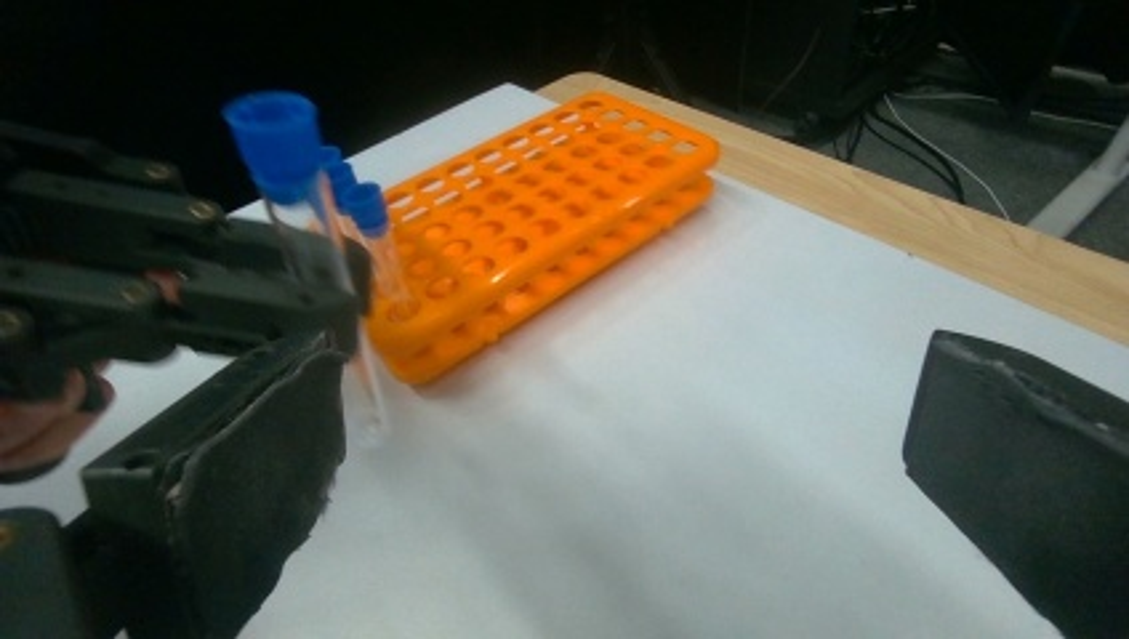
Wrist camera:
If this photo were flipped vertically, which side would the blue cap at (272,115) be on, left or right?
left

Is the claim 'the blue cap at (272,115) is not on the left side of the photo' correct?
no

